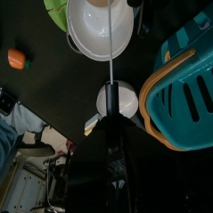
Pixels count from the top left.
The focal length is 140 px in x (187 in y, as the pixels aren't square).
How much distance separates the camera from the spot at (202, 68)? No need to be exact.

Around 13 in

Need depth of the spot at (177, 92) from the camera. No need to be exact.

Around 14 in

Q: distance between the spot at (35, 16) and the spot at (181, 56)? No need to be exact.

Around 12 in

